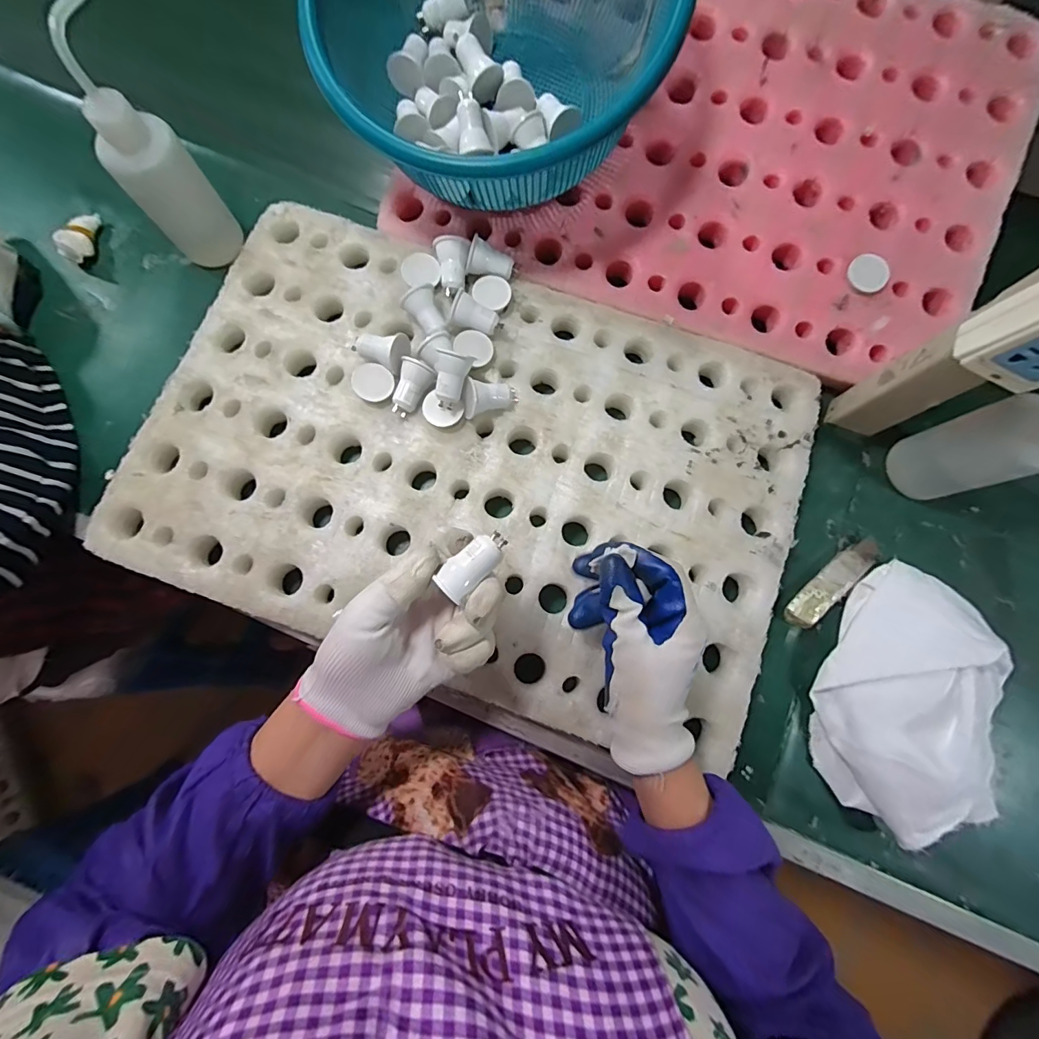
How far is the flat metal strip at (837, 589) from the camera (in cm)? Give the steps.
Endpoints: (791, 625), (875, 541)
True size ~ 10.7 cm
Size in the image = sqrt((875 - 791)**2 + (625 - 541)**2) = 119 px
Focal length ~ 460 px
Depth = focal length * true size / size in the image = 460 * 10.7 / 119 = 41.4 cm
